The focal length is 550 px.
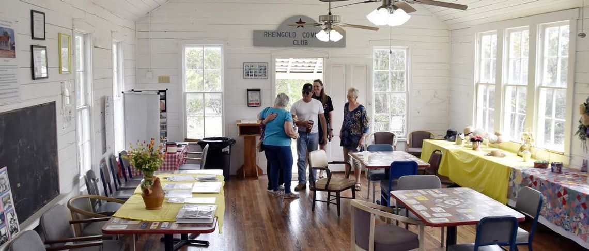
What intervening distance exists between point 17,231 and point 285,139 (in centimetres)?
426

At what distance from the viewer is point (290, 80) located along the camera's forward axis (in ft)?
48.2

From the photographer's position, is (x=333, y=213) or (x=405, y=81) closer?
(x=333, y=213)

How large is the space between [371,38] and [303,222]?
180 inches

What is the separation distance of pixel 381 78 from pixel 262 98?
92.9 inches

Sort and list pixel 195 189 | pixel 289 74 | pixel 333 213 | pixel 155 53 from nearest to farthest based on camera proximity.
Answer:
pixel 195 189 < pixel 333 213 < pixel 155 53 < pixel 289 74

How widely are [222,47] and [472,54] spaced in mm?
4493

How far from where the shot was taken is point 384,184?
736 cm

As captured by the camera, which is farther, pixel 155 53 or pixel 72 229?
pixel 155 53

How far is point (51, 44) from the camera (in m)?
5.45

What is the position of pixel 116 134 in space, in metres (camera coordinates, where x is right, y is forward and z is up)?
(-2.73, 8.48, -0.14)

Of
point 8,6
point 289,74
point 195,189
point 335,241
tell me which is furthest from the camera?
point 289,74

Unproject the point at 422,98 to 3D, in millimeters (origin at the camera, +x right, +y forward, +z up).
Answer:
(2501, 10828, 520)

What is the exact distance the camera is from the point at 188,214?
14.7ft

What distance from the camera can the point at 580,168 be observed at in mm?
7035

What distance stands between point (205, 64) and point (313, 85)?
2.28 metres

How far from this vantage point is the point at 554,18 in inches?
295

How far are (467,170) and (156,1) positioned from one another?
5.78 m

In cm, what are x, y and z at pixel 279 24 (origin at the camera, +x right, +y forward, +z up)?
(-28, 1022, 186)

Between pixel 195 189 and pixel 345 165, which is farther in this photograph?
pixel 345 165

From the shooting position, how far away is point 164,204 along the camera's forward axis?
4879 millimetres

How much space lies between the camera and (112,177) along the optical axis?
24.6 feet

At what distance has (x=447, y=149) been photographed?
30.0 ft
